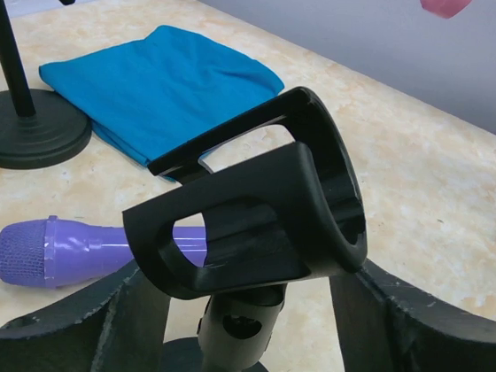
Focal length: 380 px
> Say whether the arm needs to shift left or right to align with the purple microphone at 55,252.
Left.
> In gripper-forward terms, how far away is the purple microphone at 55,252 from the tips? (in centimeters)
Approx. 4.9 cm.
